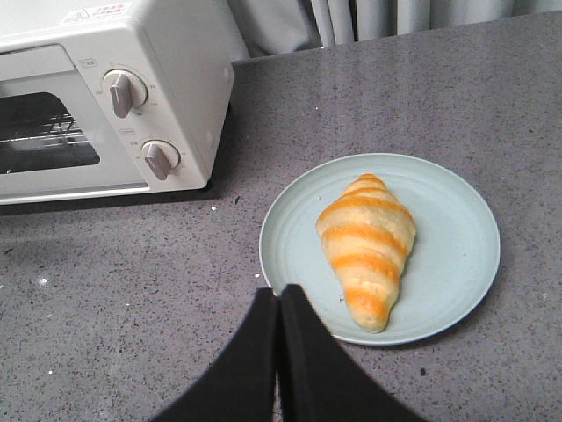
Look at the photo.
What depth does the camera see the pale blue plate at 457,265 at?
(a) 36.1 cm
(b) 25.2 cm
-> (a)
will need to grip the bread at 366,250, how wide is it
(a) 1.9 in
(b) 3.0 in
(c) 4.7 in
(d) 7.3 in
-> (b)
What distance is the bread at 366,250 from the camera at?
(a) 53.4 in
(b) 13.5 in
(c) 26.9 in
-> (b)
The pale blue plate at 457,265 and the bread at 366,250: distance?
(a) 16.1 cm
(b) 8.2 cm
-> (b)
